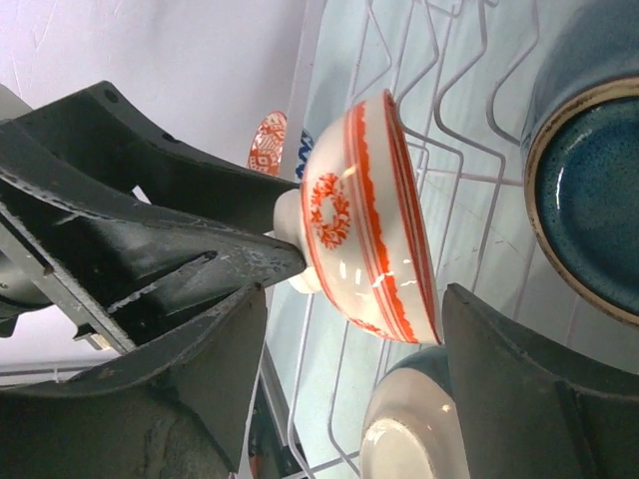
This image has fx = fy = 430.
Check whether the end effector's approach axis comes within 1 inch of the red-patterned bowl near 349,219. yes
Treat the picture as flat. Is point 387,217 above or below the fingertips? above
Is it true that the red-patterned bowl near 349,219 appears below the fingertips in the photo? no
